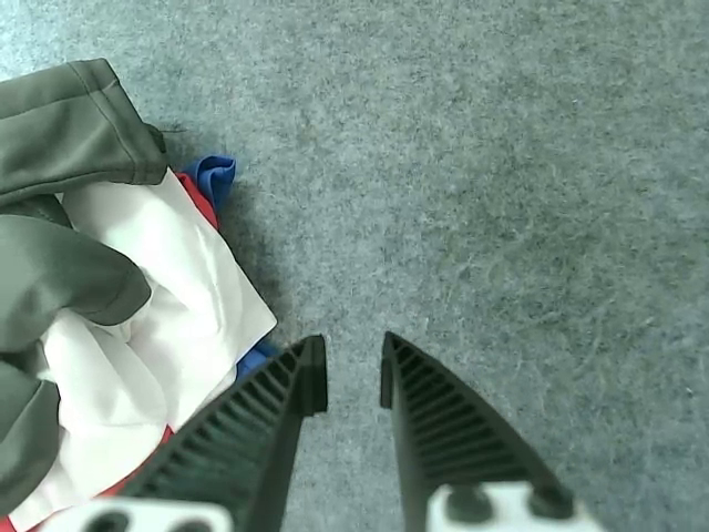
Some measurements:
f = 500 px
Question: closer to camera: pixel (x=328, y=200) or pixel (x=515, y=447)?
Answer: Pixel (x=515, y=447)

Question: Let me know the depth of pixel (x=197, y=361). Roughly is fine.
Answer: 24 cm

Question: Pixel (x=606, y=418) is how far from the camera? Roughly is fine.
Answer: 27 cm

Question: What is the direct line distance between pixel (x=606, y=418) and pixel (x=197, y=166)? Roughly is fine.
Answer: 27 cm

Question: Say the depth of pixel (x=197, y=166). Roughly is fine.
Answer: 28 cm

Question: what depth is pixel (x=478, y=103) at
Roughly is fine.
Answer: 30 cm

